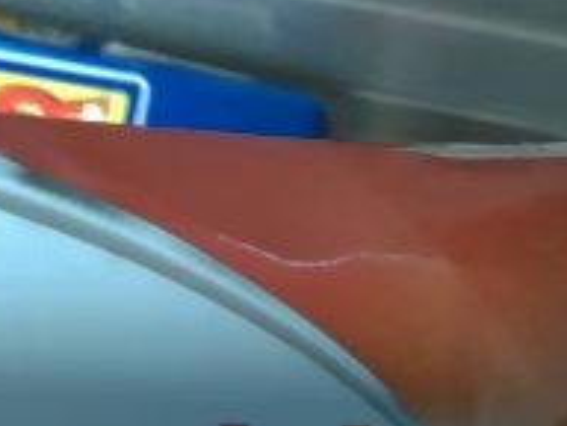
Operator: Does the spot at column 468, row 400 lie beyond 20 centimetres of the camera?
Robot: no
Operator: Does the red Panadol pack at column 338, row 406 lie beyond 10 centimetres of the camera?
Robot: no
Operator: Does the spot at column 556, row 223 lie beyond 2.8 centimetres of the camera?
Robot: yes
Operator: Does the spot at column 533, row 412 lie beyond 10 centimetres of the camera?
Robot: no
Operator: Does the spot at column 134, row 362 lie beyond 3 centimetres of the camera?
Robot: yes
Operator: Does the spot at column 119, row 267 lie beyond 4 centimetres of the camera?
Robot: yes
